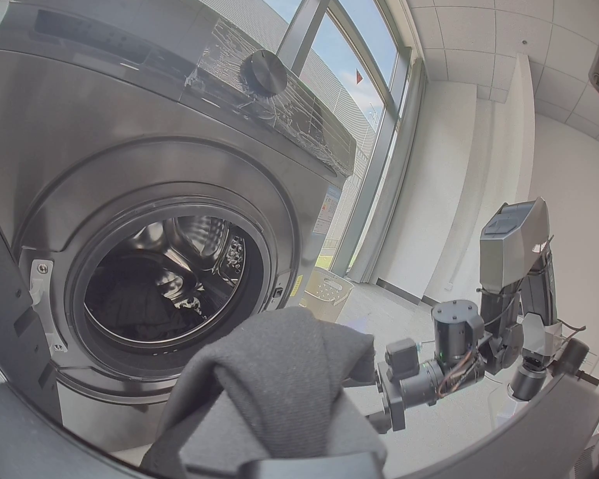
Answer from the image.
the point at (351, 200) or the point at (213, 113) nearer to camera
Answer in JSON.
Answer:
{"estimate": "point at (213, 113)"}
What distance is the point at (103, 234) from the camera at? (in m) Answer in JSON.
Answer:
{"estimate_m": 0.147}
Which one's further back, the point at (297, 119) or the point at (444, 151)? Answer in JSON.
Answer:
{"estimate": "point at (444, 151)"}
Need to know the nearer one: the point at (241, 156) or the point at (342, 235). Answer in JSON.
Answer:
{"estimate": "point at (241, 156)"}
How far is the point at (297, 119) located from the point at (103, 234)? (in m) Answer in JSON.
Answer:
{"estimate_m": 0.286}
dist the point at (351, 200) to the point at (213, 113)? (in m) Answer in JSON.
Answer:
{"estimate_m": 1.947}
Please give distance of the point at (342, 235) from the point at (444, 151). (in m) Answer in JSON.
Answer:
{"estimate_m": 1.627}
